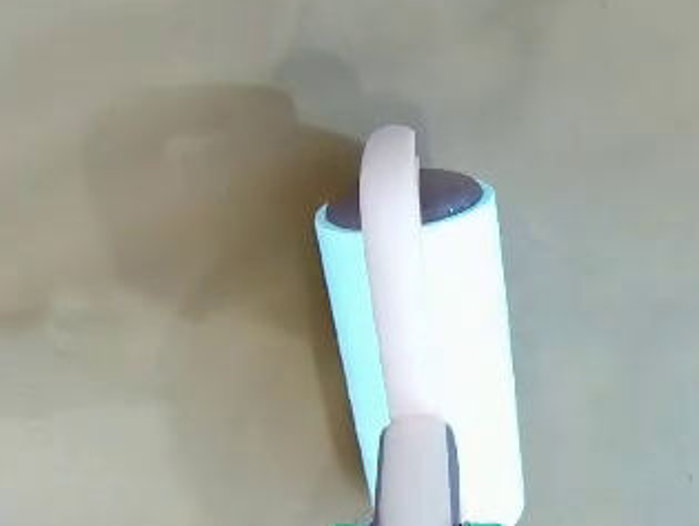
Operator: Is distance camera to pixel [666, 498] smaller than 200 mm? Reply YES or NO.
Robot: NO.
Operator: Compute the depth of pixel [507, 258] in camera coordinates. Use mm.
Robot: The camera is 256 mm from pixel [507, 258].
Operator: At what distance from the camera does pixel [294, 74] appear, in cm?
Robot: Somewhere near 20.8 cm.
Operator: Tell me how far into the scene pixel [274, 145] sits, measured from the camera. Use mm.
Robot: 210 mm or so.
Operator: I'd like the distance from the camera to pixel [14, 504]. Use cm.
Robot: 19.1 cm or so.
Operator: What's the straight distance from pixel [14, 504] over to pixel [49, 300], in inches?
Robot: Looks like 2.2 in.
